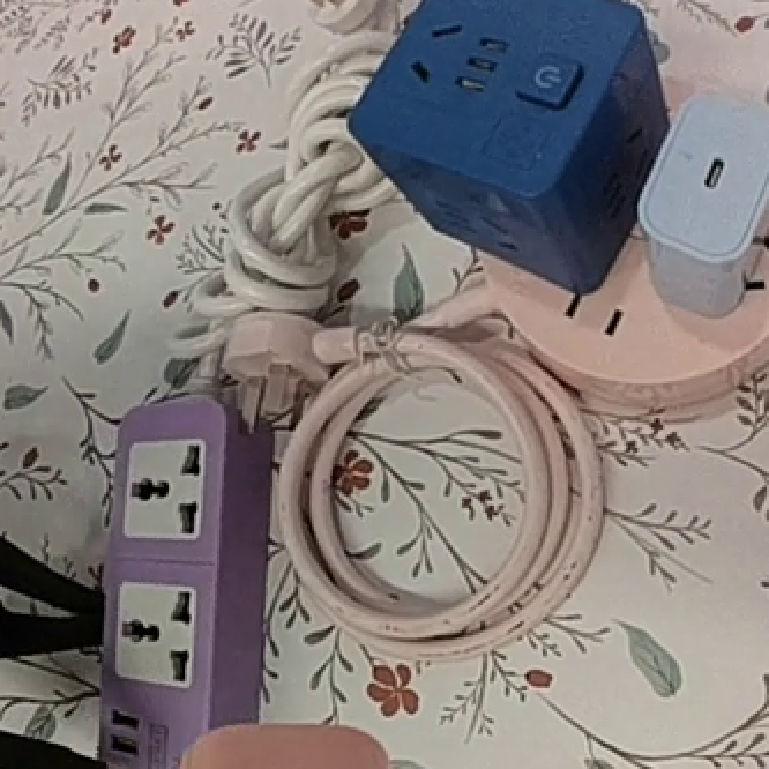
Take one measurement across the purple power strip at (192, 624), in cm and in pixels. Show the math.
Physical size ≈ 5.5 cm
Opposite edges: (107, 620), (261, 628)
Size in pixels = √((261 − 107)² + (628 − 620)²) = 154 px
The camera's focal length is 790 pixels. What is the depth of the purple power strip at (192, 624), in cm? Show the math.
Distance from the camera = focal length × physical size / size in pixels = 790 × 5.5 / 154 = 28.2 cm
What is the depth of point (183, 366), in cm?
31.2
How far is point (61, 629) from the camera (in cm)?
29.6
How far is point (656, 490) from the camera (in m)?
0.213
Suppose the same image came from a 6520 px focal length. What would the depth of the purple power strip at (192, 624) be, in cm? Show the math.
Distance from the camera = focal length × physical size / size in pixels = 6520 × 5.5 / 154 = 232.9 cm
